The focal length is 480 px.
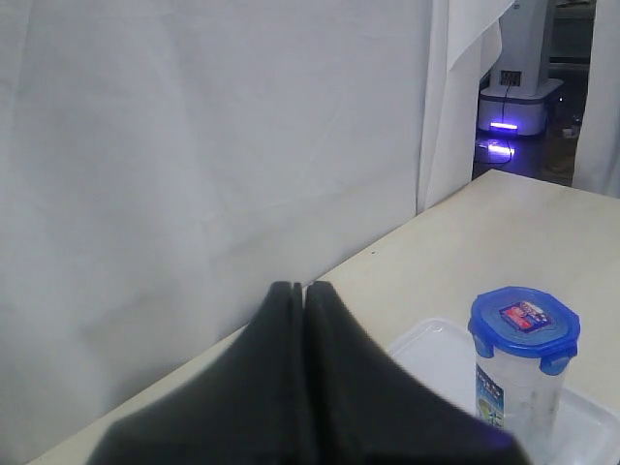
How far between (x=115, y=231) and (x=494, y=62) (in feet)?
2.32

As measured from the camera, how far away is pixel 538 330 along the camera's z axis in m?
0.40

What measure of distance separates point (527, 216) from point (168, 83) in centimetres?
69.8

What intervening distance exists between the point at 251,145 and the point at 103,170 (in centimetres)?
19.0

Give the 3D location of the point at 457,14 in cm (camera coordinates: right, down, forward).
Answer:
(23.9, -31.4, 77.1)

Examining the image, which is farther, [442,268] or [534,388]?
[442,268]

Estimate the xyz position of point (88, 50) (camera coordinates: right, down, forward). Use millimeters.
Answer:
(-207, -150, 453)

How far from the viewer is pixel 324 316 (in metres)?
0.10

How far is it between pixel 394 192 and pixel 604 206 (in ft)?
1.29

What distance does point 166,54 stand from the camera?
50.4 cm

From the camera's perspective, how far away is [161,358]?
25.57 inches

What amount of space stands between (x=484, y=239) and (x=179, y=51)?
0.60 meters

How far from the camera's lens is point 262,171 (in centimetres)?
65.3

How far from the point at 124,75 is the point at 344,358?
18.71 inches

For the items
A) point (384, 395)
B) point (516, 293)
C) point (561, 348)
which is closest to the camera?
point (384, 395)

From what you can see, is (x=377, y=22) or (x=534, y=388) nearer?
(x=534, y=388)

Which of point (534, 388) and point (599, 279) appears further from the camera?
point (599, 279)

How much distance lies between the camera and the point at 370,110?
760 millimetres

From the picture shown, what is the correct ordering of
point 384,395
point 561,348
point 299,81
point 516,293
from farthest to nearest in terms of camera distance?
1. point 299,81
2. point 516,293
3. point 561,348
4. point 384,395

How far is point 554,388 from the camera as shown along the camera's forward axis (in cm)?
41.2

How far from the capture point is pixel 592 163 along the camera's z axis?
94.2 cm

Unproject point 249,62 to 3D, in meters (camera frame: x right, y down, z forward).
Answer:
(-0.071, -0.178, 0.577)

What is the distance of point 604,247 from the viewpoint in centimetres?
78.8
